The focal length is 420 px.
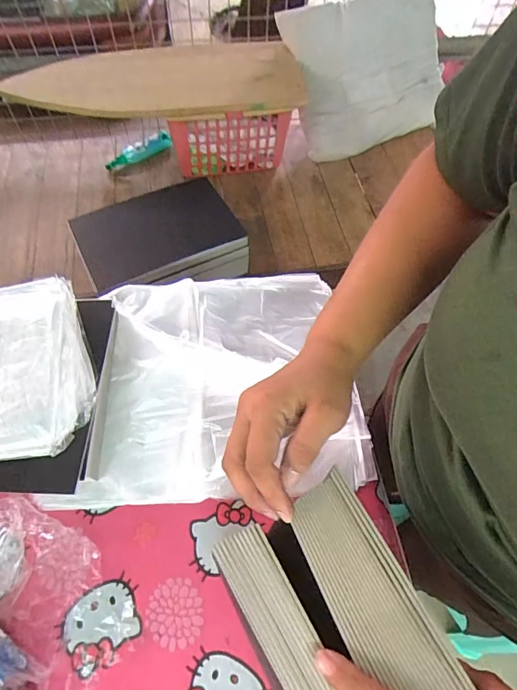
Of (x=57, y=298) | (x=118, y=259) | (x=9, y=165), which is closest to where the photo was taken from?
(x=57, y=298)

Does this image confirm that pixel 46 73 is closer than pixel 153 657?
No

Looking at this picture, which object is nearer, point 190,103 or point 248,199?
point 190,103

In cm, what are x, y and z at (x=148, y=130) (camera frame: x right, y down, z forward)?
(-35.1, -68.1, 133.7)

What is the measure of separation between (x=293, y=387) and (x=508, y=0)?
1772 mm

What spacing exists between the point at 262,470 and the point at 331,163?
1.270m

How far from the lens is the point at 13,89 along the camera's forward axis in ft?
3.420

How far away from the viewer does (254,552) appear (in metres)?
0.276

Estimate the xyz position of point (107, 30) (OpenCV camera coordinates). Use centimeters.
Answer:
(-40.5, -84.4, 113.0)

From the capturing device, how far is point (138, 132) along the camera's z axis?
133.6 cm

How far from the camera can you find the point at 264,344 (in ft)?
2.058

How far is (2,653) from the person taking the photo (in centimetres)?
41.1

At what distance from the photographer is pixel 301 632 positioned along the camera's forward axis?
0.255 m

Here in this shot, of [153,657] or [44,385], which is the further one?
[44,385]

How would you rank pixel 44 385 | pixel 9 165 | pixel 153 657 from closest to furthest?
pixel 153 657, pixel 44 385, pixel 9 165

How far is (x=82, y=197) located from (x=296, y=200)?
24.82 inches

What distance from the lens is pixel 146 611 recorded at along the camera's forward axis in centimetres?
46.6

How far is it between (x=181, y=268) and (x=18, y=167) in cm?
68.5

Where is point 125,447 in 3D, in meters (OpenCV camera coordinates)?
(-0.171, 0.132, 0.540)

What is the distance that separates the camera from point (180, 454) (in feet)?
1.769

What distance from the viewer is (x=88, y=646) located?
446 mm

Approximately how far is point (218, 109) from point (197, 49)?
0.801 feet

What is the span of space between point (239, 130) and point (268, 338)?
0.794 metres
